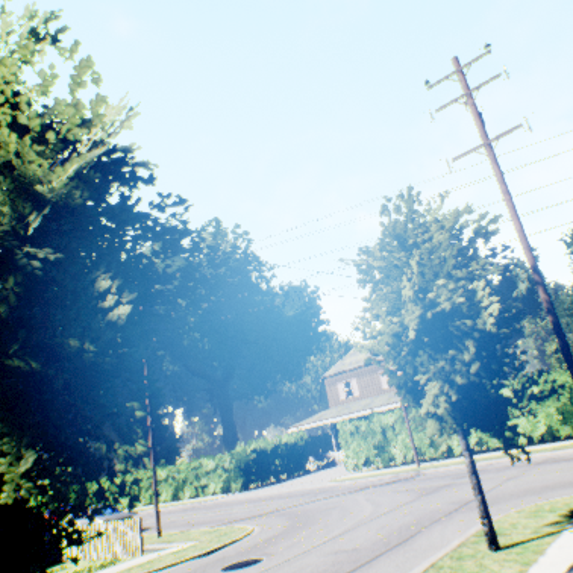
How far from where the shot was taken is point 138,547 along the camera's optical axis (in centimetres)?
1844

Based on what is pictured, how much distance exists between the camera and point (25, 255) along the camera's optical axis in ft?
11.0

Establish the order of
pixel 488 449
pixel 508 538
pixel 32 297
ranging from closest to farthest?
1. pixel 32 297
2. pixel 508 538
3. pixel 488 449

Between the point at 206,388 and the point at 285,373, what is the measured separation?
49.4ft

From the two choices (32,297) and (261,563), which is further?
(261,563)

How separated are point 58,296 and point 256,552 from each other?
13.0 m

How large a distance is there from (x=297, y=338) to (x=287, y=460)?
2658 cm

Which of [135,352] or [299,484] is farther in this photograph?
[299,484]

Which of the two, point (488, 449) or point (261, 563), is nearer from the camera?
point (261, 563)

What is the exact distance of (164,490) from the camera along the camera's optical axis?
43.8 meters

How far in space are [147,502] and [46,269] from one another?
153ft

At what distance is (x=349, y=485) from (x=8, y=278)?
25.3 meters

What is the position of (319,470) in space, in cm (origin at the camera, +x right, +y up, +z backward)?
(291, -1538, -4224)

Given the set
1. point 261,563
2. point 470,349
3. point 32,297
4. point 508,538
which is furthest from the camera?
point 261,563

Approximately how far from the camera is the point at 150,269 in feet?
12.9

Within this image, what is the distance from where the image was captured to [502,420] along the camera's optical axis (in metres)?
9.64

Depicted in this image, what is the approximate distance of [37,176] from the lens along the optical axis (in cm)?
348

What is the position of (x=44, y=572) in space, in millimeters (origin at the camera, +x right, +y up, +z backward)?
(-1977, -2340, -4392)

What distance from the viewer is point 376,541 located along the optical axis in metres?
12.4

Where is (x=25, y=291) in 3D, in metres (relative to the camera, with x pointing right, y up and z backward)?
(-1.85, -0.02, -3.63)

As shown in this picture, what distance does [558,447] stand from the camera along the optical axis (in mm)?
20985

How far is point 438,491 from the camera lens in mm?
17482

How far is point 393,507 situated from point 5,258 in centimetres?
1598
